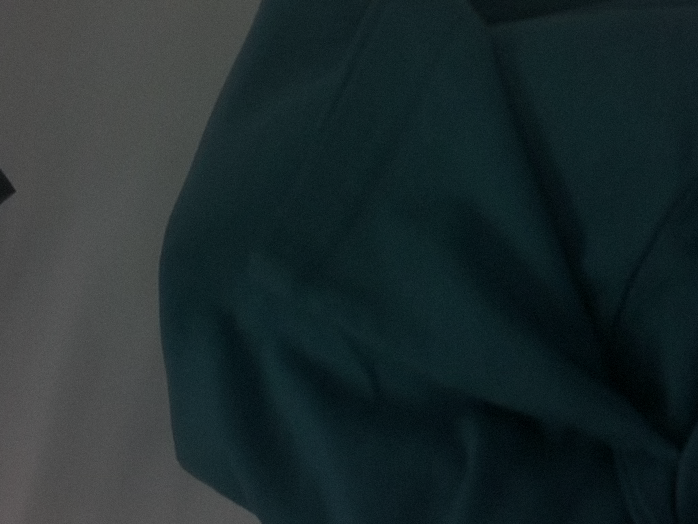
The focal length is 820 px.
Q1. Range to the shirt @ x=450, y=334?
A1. 23.2 cm

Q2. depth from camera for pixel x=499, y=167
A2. 23.4 cm

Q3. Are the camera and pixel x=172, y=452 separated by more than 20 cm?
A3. yes

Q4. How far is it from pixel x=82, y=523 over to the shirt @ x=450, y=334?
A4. 28.4 cm

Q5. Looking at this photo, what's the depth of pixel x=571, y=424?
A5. 21.6 cm

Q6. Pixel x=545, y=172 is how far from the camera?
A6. 23.1 cm

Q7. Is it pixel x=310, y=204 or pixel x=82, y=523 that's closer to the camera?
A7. pixel x=310, y=204

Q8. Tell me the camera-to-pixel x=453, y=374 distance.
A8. 23.2 cm

